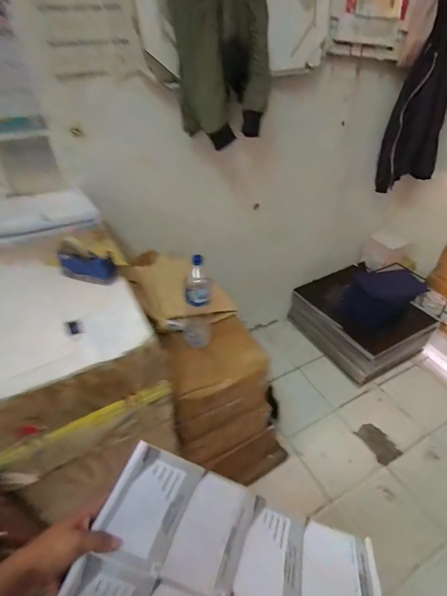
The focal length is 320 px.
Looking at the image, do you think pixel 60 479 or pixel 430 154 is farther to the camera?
pixel 430 154

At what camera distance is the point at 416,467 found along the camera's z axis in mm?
1381

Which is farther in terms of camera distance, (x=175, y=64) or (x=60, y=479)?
(x=175, y=64)

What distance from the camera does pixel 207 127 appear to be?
40.35 inches

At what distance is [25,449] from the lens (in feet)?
2.247

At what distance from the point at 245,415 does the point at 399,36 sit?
61.93 inches

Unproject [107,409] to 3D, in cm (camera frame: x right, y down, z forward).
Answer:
(-27.2, 26.1, 74.8)

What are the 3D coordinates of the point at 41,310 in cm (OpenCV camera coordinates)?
(-49.7, 3.4, 87.0)

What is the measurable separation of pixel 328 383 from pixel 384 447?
18.35 inches

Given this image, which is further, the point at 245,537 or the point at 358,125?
the point at 358,125

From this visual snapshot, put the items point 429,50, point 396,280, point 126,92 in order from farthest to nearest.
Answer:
point 396,280, point 429,50, point 126,92

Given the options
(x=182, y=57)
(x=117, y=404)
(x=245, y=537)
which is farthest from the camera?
(x=182, y=57)

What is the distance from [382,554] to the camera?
1.150 m

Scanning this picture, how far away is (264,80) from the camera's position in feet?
3.225

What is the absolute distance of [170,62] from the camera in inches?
39.30

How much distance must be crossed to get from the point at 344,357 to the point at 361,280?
0.485 meters

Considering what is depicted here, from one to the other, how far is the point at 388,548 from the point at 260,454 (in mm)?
548

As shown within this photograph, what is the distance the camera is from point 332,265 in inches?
82.27

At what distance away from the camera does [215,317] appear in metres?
1.112

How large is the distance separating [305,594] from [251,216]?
1.530 metres

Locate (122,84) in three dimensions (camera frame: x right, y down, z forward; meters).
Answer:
(-0.321, -0.681, 1.014)

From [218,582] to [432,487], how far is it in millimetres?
1253

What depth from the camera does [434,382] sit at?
5.359 ft
